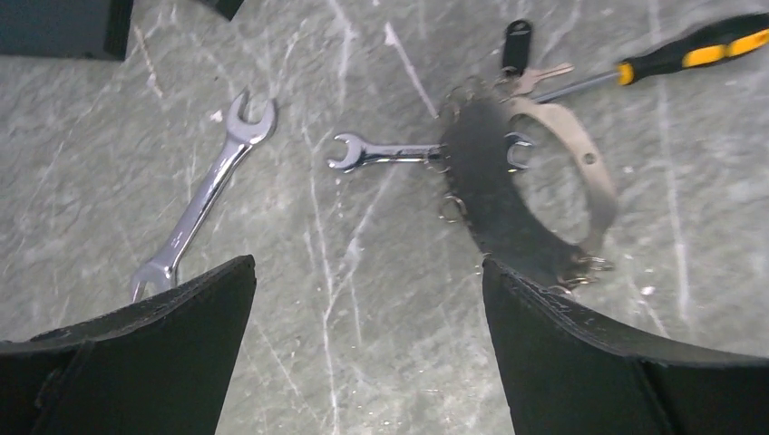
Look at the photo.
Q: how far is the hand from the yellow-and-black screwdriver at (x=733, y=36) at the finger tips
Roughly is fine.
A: Around 0.32 m to the yellow-and-black screwdriver at (x=733, y=36).
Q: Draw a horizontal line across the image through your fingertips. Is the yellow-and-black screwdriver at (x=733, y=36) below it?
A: No.
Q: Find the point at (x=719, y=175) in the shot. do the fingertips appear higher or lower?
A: The fingertips are lower in the shot.
